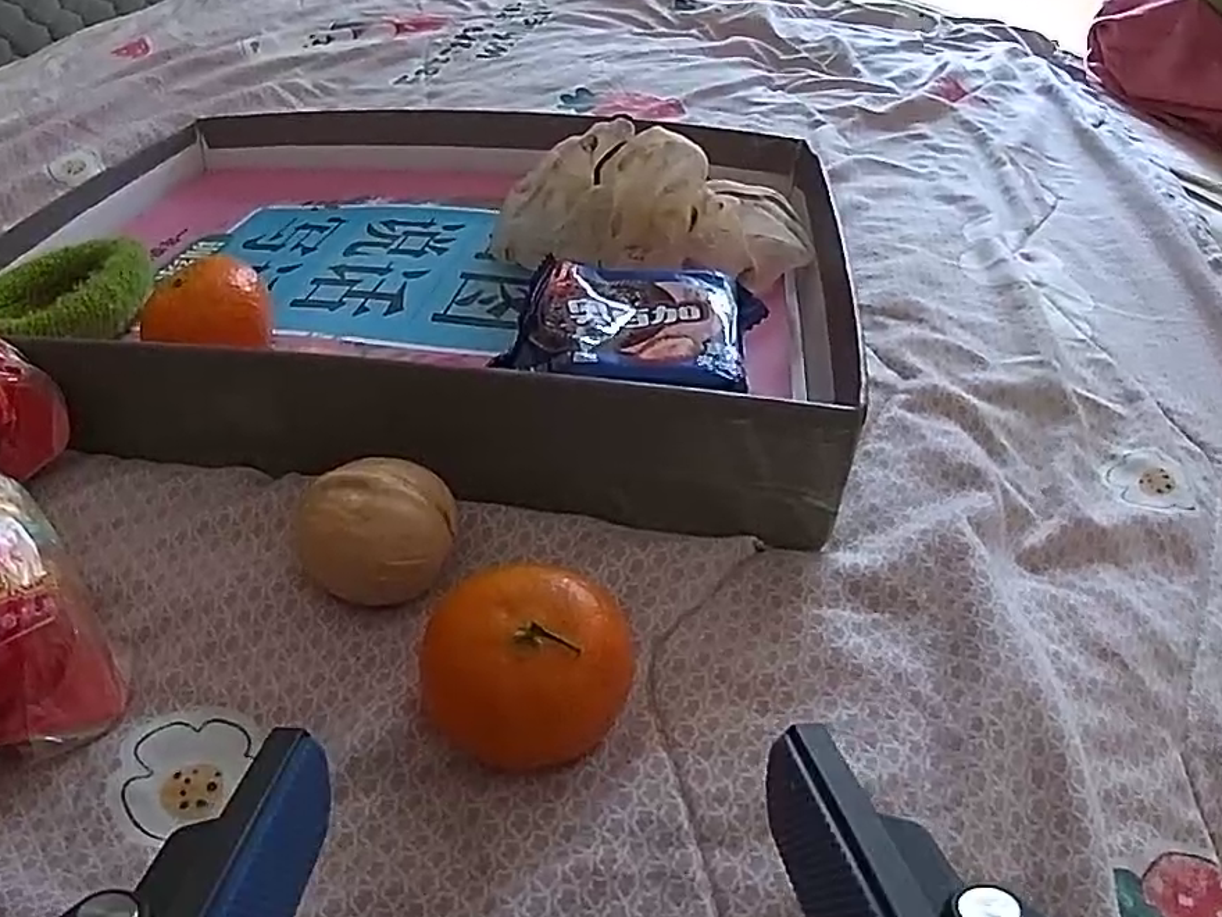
Operator: From the viewpoint of someone standing in front of the camera but facing toward the lens, on which side, right or left, does the walnut sit relative to the blue snack packet located at (640, 328)?
a: left
b: right
Robot: b: right
Operator: If the image were rotated 90 degrees counterclockwise, would the blue snack packet located at (640, 328) be below or above the walnut?
a: above
b: below
Robot: a: above
